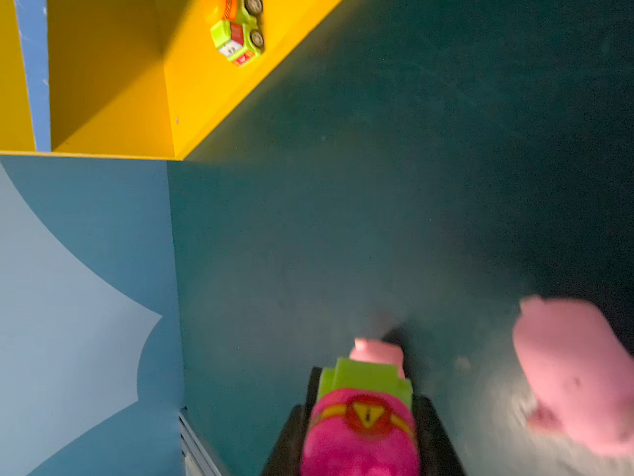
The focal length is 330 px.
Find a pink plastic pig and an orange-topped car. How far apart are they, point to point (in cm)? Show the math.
Pink plastic pig: pixel (589, 385), depth: about 9.6 cm
Orange-topped car: pixel (232, 7), depth: about 22.4 cm
Offset in the image plane: about 23.7 cm
Depth offset = 22.4 - 9.6 = 12.8 cm
Distance = sqrt(offset in the image plane^2 + depth offset^2) = sqrt(23.7^2 + 12.8^2) = 26.9 cm
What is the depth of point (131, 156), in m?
0.398
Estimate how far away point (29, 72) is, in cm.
22.2
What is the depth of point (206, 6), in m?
0.224
